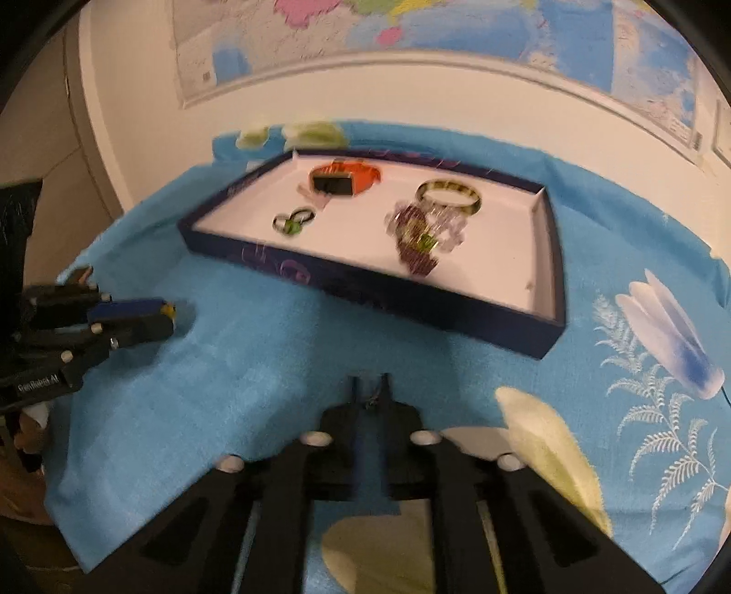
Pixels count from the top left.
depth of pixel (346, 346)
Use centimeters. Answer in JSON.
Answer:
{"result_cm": 14.7}
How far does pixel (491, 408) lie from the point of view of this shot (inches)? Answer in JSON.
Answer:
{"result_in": 4.7}
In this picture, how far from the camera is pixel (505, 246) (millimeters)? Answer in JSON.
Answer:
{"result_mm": 194}
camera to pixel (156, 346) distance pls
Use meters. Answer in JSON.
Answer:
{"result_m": 0.153}
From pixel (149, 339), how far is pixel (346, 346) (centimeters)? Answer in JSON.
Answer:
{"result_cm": 11.8}
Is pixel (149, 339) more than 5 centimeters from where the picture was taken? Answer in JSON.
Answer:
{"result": true}
